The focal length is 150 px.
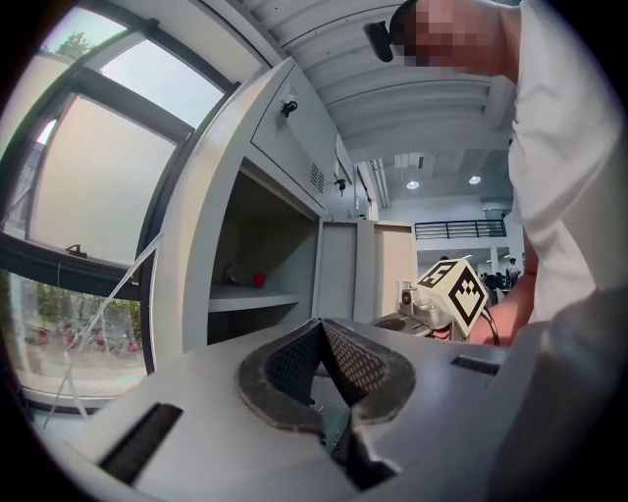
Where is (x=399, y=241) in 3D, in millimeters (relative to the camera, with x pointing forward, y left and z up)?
(366, -228, 20)

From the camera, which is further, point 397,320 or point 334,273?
point 334,273

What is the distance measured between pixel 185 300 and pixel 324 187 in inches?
16.56

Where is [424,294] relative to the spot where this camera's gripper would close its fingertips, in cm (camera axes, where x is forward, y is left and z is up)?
(6.0, -14.1, -0.9)

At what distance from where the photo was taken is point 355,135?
1541 mm

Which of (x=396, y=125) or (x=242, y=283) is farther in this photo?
(x=396, y=125)

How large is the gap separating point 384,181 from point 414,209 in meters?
1.943

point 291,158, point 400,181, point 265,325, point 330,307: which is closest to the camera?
point 291,158

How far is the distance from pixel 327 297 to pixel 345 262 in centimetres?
10.3

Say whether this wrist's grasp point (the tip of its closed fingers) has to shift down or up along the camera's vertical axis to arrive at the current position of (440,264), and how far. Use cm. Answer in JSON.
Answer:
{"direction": "up", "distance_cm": 2.9}

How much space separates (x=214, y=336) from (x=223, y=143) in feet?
1.974

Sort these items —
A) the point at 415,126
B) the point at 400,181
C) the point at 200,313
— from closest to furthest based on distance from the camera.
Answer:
1. the point at 200,313
2. the point at 415,126
3. the point at 400,181

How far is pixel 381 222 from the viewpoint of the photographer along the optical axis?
37.6 centimetres

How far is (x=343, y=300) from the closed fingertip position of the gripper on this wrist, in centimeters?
26.5

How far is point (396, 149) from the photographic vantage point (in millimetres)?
1365

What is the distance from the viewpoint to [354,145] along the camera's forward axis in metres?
1.526

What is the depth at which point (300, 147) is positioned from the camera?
1.053 feet

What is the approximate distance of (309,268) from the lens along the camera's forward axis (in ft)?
1.332

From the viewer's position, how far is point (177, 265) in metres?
0.162

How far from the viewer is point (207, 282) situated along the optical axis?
5.90 inches

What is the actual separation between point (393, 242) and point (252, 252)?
47.7 centimetres

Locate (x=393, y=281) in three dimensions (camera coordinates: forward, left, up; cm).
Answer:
(34.9, -20.3, -8.5)

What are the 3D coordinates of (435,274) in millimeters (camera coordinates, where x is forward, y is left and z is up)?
(180, -176, -37)

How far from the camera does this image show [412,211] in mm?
5691

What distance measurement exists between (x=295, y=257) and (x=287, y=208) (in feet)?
0.476

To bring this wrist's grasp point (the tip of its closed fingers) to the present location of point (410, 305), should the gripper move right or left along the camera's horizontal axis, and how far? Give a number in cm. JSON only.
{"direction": "right", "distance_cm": 12.7}

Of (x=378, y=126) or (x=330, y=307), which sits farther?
(x=378, y=126)
